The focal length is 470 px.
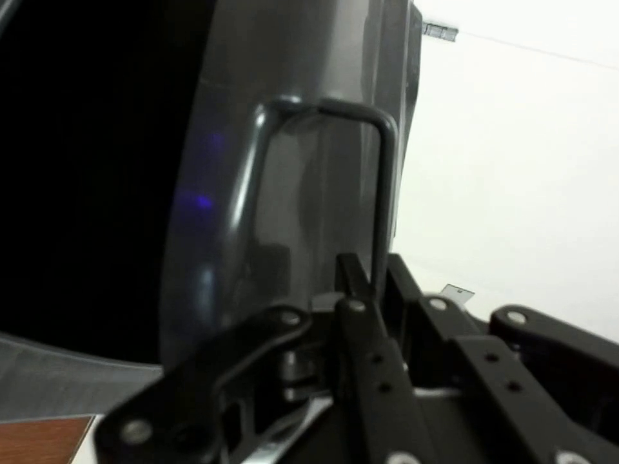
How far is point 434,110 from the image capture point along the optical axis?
1111 mm

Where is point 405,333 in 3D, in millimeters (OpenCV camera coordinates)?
(27, 29, 137)

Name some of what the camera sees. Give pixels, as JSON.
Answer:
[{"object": "thin dark bar handle", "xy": [387, 170]}]

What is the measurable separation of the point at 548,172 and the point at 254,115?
1.162 metres

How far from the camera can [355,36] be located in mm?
184

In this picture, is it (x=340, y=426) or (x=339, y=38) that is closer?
(x=340, y=426)

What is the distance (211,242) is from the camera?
0.408 ft

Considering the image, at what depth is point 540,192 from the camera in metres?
1.230

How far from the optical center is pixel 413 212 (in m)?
1.664

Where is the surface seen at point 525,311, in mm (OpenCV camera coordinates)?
(55, 21, 126)

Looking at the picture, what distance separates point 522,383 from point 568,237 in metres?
1.434

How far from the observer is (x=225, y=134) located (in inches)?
5.24

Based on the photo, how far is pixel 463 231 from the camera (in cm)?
162.3

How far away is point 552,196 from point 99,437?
1320 millimetres

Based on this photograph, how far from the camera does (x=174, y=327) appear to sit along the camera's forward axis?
0.383 ft

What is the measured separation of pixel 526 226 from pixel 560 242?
0.104 metres

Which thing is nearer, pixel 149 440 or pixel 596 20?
pixel 149 440

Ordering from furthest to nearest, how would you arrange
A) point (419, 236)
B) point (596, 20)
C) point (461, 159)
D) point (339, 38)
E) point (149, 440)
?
point (419, 236) > point (461, 159) > point (596, 20) > point (339, 38) > point (149, 440)
